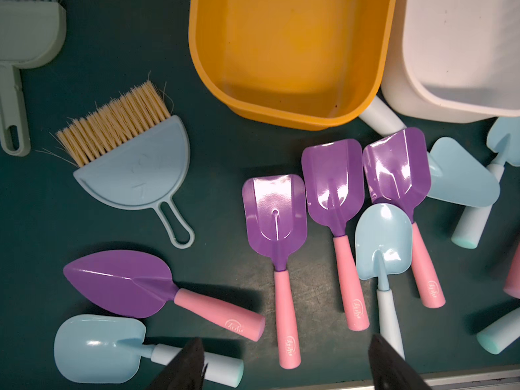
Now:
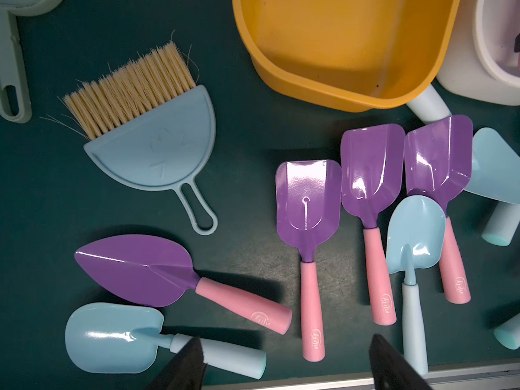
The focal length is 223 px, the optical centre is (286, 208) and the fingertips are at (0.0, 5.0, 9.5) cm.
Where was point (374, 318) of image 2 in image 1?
[348, 324]
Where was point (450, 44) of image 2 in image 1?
[386, 71]
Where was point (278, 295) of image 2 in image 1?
[255, 304]
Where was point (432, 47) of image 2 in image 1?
[371, 71]
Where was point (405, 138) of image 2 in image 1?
[363, 151]
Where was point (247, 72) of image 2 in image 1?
[216, 101]
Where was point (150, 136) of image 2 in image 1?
[131, 162]
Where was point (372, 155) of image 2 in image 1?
[334, 168]
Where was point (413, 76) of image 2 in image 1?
[360, 96]
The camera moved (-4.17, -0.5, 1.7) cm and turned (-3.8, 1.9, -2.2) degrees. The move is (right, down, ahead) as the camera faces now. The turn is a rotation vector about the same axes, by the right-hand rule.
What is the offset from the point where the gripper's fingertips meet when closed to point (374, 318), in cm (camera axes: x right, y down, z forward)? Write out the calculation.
Match in image 1: (348, 324)
Lens distortion: small
Without the rotation = (348, 324) rotated by (3.8, -1.9, 2.2) degrees = (334, 307)
Parallax in x = 334 - 374 = -40 px
Pixels from centre = 334 - 286 = 48 px
Depth = (focal length * move right - pixels from centre * move ahead) / parallax = (223 * (-4.17) - 48 * 1.7) / (-40) = (-929.91 - 81.6) / (-40) = -1011.51 / (-40) = 25.3 cm
Right of the camera: about 9.9 cm
Down from the camera: about 11.6 cm
From the fingertips = (right, down, depth) - fingertips = (9.9, 11.6, 25.3) - (0.0, 5.0, 9.5) = (9.9, 6.6, 15.8) cm
Would closing now pinch that exact spot? no
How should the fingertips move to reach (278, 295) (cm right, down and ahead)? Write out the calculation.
Match in image 1: (255, 304)
Lens distortion: small
Without the rotation = (255, 304) rotated by (3.8, -1.9, 2.2) degrees = (245, 286)
Parallax in x = 245 - 278 = -33 px
Pixels from centre = 245 - 286 = -41 px
Depth = (focal length * move right - pixels from centre * move ahead) / parallax = (223 * (-4.17) - (-41) * 1.7) / (-33) = (-929.91 - (-69.7)) / (-33) = -860.21 / (-33) = 26.1 cm
Right of the camera: about -1.0 cm
Down from the camera: about 9.5 cm
From the fingertips = (right, down, depth) - fingertips = (-1.0, 9.5, 26.1) - (0.0, 5.0, 9.5) = (-1.0, 4.5, 16.6) cm
Would closing now pinch that exact spot? no
